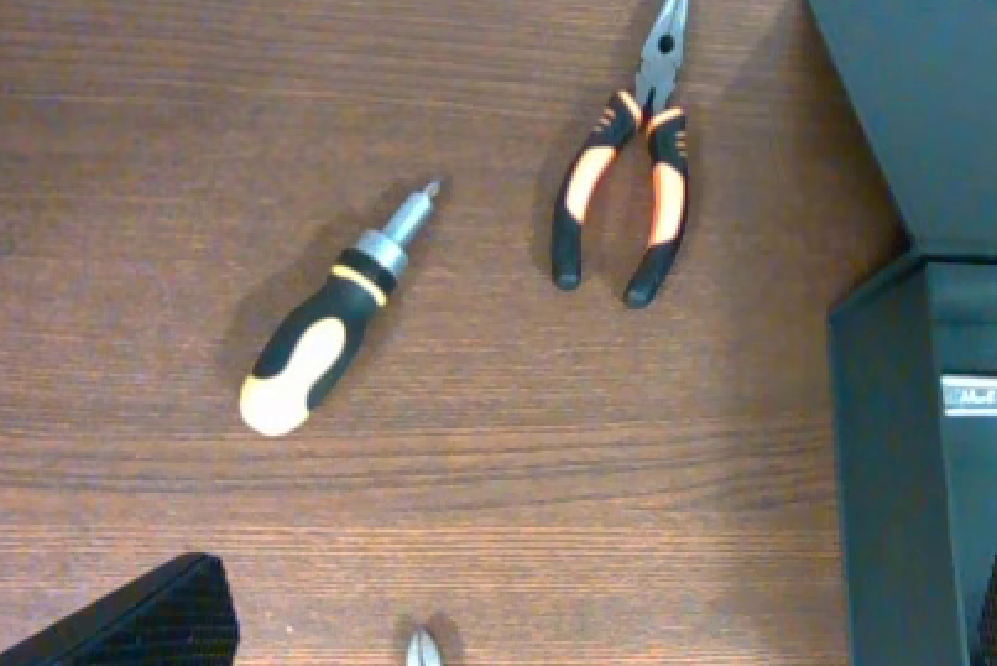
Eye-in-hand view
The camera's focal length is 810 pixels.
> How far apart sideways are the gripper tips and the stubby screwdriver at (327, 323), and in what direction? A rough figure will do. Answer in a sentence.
Centering the tool tip on the stubby screwdriver at (327, 323) calls for a sideways translation of 104 mm left.
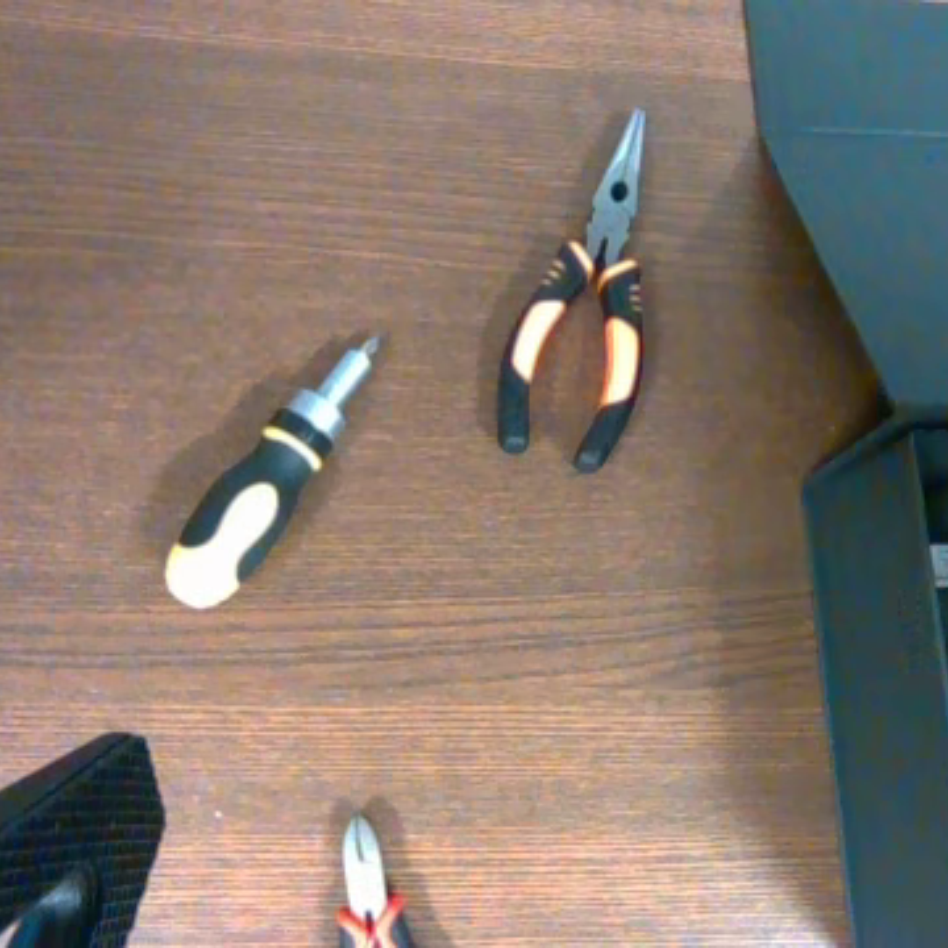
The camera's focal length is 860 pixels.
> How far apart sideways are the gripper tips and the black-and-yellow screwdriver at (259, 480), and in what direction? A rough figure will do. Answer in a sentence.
Centering the tool tip on the black-and-yellow screwdriver at (259, 480) calls for a sideways translation of 104 mm left.
